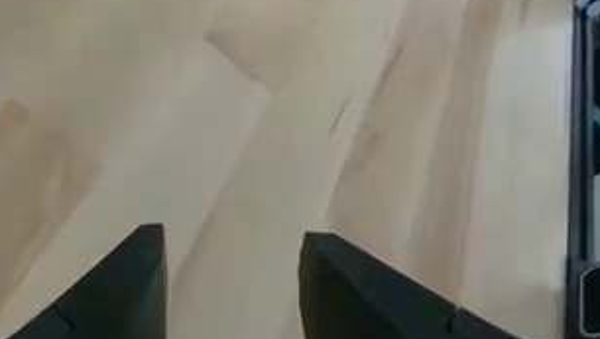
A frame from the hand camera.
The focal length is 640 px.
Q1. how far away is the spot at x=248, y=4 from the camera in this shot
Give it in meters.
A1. About 0.331 meters.

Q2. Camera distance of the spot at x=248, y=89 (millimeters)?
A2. Depth: 302 millimeters.

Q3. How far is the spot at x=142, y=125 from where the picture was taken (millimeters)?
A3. I'd say 256 millimeters.

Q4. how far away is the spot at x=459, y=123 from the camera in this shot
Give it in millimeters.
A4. About 395 millimeters from the camera.

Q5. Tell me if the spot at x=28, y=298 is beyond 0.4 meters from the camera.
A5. No

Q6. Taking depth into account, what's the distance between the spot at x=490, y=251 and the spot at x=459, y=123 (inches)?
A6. I get 3.2 inches.

